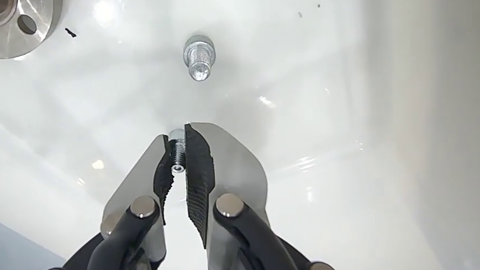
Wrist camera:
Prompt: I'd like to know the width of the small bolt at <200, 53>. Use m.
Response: 0.013

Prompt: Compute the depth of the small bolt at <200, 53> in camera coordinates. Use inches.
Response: 4.1

